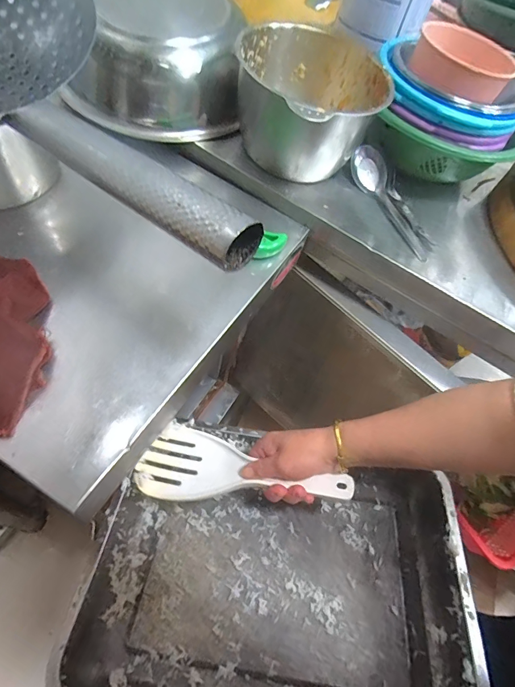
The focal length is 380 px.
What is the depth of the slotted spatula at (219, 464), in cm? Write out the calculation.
Edges: (153, 440), (350, 500)
True span across the line of sight: about 24.1 cm
Span in the image = sqrt((350 - 153)^2 + (500 - 440)^2) = 206 px
Depth = focal length * true span / span in the image = 380 * 24.1 / 206 = 44.5 cm
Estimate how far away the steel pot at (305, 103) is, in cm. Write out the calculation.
Edges: (309, 25), (309, 184)
True span across the line of sight: about 18.9 cm
Span in the image = 184 - 25 = 159 px
Depth = focal length * true span / span in the image = 380 * 18.9 / 159 = 45.2 cm
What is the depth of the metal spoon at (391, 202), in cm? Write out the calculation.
Edges: (356, 149), (423, 262)
True span across the line of sight: about 16.4 cm
Span in the image = sqrt((423 - 356)^2 + (262 - 149)^2) = 131 px
Depth = focal length * true span / span in the image = 380 * 16.4 / 131 = 47.6 cm
